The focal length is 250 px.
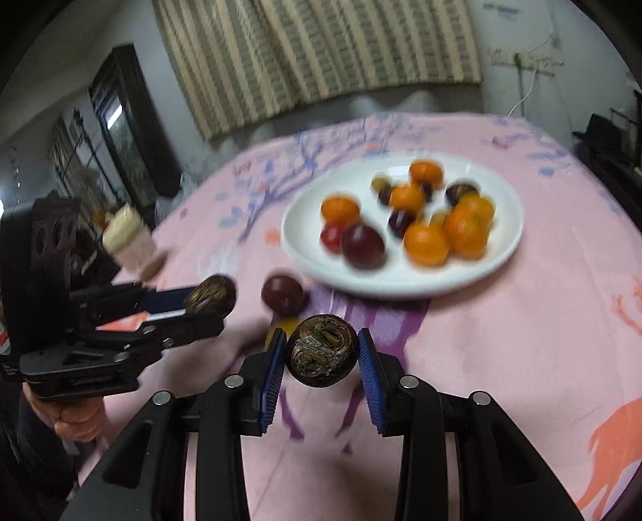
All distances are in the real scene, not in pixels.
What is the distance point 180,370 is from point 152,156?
5.337 feet

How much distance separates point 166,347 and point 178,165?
1.79 metres

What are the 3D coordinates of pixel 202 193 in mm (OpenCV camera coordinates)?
(-311, -207, 565)

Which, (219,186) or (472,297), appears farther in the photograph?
(219,186)

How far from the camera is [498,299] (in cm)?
15.6

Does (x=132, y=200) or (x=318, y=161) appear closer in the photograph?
(x=318, y=161)

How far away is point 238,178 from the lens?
1.795 feet

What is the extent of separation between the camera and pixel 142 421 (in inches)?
1.96

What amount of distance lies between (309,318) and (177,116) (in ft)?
5.57

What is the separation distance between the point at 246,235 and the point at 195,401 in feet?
0.96

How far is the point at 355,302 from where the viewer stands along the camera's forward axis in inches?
7.92

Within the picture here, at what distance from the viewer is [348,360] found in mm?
107

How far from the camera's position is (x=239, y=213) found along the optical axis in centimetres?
40.3

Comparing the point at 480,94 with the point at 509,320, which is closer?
the point at 509,320

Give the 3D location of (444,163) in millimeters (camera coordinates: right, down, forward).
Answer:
(165, -148, 281)

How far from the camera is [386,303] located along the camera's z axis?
19.0cm

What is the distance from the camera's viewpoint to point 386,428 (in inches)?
2.52

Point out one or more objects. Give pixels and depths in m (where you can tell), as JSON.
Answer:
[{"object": "plate", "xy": [502, 257], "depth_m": 0.144}, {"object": "cream-lidded cup", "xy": [129, 241], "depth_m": 0.302}, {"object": "dark red plum", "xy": [283, 295], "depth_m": 0.198}, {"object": "yellow-green fruit", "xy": [281, 327]}]
